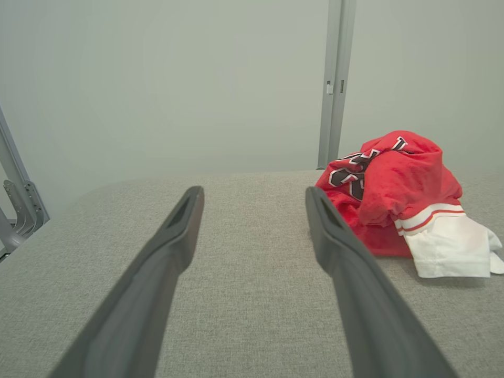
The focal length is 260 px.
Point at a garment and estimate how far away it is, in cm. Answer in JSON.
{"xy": [393, 183], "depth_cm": 24.5}
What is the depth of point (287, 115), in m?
0.771
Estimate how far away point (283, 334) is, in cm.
21.6
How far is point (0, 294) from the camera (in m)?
0.274
